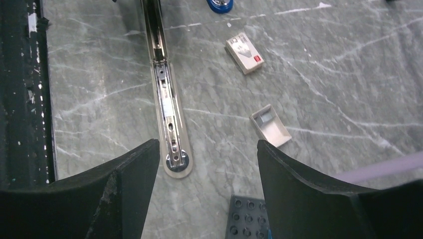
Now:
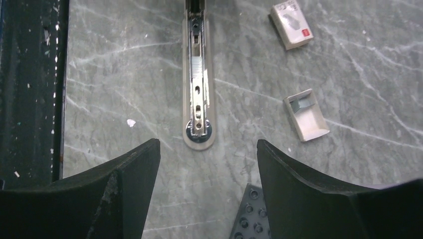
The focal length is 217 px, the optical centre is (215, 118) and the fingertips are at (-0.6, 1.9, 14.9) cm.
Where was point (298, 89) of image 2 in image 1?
[260, 106]
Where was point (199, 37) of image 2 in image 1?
[166, 80]
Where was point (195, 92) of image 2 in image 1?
[169, 129]
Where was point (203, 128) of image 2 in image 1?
[180, 159]
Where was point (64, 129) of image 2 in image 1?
[57, 176]
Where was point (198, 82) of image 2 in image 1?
[170, 119]
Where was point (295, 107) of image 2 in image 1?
[259, 122]
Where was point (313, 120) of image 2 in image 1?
[277, 130]
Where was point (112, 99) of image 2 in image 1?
[99, 142]
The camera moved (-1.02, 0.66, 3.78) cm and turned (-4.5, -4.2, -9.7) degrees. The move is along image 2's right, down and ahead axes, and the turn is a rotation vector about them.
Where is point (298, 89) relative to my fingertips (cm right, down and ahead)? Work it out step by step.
Same point in image 1: (260, 106)
Lens distortion: small
With the camera's turn undone = (260, 106) rotated by (4.5, 4.2, 9.7) degrees = (280, 98)
Disparity in x = 280 - 298 = -18 px
Pixels from centre = 280 - 215 = 65 px
Depth = (focal length · move right - pixels from centre · move ahead) / disparity = (217 · (-1.02) - 65 · 3.78) / (-18) = (-221.34 - 245.7) / (-18) = -467.04 / (-18) = 25.9 cm
Right of the camera = (x - centre x) · depth / focal length = (298 - 215) · 25.9 / 217 = 9.9 cm
Down from the camera = (y - centre y) · depth / focal length = (89 - 118) · 25.9 / 217 = -3.5 cm
From the fingertips = (right, down, depth) - fingertips = (9.9, -3.5, 25.9) - (-0.6, 1.9, 14.9) = (10.5, -5.4, 11.0) cm
Is that point where the fingertips would close? no
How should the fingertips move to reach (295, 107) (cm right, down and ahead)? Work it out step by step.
Same point in image 1: (259, 122)
Lens distortion: small
With the camera's turn undone = (259, 122) rotated by (4.5, 4.2, 9.7) degrees = (276, 114)
Disparity in x = 276 - 295 = -19 px
Pixels from centre = 276 - 215 = 61 px
Depth = (focal length · move right - pixels from centre · move ahead) / disparity = (217 · (-1.02) - 61 · 3.78) / (-19) = (-221.34 - 230.58) / (-19) = -451.92 / (-19) = 23.8 cm
Right of the camera = (x - centre x) · depth / focal length = (295 - 215) · 23.8 / 217 = 8.8 cm
Down from the camera = (y - centre y) · depth / focal length = (107 - 118) · 23.8 / 217 = -1.2 cm
From the fingertips = (right, down, depth) - fingertips = (8.8, -1.2, 23.8) - (-0.6, 1.9, 14.9) = (9.4, -3.1, 8.9) cm
Is that point where the fingertips would close? no
